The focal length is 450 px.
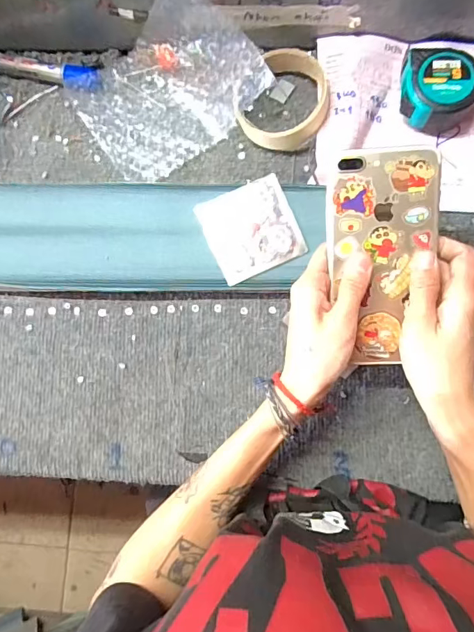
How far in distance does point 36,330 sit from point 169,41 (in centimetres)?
29.6

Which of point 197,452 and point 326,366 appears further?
point 197,452

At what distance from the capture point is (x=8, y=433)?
0.411 m

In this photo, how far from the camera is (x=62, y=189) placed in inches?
16.33

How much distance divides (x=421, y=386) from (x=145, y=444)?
0.788ft

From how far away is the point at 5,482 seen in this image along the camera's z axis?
4.207 feet

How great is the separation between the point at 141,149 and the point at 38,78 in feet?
0.413

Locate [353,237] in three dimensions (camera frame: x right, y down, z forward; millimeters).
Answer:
(83, -56, 320)

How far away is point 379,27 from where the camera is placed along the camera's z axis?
405mm

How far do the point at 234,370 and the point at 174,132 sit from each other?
0.236 meters

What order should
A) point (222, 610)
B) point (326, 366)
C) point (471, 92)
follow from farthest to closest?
point (471, 92)
point (326, 366)
point (222, 610)

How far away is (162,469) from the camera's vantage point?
399 mm

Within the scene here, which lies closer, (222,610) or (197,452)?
(222,610)

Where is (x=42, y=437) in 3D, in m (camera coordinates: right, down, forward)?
(-0.177, 0.111, 0.410)

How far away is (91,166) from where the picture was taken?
44.0cm

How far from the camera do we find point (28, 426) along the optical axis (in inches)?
16.20

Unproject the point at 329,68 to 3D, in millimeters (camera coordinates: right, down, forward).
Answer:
(86, -228, 414)

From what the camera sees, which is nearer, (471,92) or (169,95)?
(471,92)

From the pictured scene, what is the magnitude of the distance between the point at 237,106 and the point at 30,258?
235mm

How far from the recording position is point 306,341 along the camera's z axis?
317 millimetres

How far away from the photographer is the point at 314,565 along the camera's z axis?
223 millimetres

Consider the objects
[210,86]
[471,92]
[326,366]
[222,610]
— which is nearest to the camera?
[222,610]

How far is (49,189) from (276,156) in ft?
0.701
